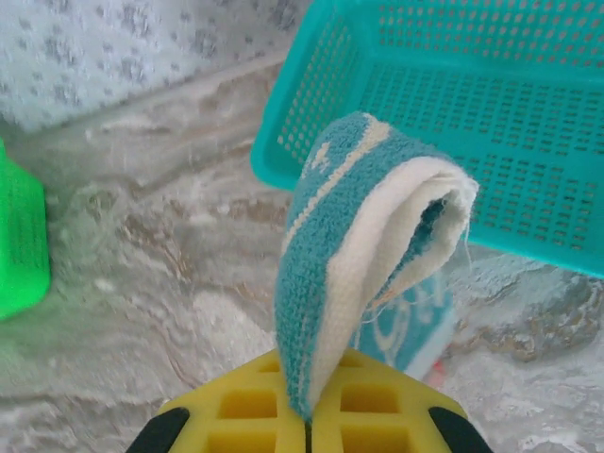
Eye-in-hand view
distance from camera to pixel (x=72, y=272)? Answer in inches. The range from the camera to pixel (x=72, y=272) is 19.5 inches.
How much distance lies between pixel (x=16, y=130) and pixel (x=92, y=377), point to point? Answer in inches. The 3D distance between pixel (x=16, y=130) and pixel (x=92, y=377) comes to 17.0 inches.
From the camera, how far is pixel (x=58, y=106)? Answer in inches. Looking through the camera, pixel (x=58, y=106) is about 22.2 inches away.
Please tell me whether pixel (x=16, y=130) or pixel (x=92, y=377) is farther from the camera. Between pixel (x=16, y=130) and pixel (x=92, y=377), the more distant from the lens is pixel (x=16, y=130).
